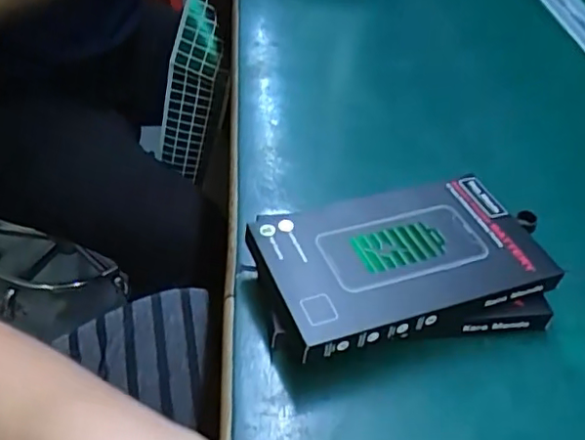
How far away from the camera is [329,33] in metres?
0.705

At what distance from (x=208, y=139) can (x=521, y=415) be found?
766mm

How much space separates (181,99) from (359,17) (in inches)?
12.89

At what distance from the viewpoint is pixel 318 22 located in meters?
0.689

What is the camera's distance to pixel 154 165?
29.55 inches

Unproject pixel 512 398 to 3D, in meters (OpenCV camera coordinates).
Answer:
(0.097, 0.079, 0.271)

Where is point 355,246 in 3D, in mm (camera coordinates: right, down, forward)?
(30, 13, 290)

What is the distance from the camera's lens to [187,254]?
2.445ft

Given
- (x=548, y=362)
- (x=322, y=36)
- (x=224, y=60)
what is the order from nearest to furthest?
(x=548, y=362)
(x=322, y=36)
(x=224, y=60)

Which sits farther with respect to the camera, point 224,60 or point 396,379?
point 224,60

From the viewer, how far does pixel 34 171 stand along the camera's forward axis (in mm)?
742

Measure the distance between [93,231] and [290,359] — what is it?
55.8 cm

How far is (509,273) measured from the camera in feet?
0.938

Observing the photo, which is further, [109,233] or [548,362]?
[109,233]

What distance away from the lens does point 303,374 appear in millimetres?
272

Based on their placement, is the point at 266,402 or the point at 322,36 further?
the point at 322,36

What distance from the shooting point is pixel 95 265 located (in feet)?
3.655

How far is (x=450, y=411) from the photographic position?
0.262 metres

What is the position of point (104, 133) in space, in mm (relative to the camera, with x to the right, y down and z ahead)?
(-234, -108, 743)

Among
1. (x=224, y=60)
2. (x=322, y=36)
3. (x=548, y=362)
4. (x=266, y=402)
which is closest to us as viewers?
(x=266, y=402)

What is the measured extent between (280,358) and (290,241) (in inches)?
2.20

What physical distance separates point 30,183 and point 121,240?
0.439 feet

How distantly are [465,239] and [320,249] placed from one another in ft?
0.238
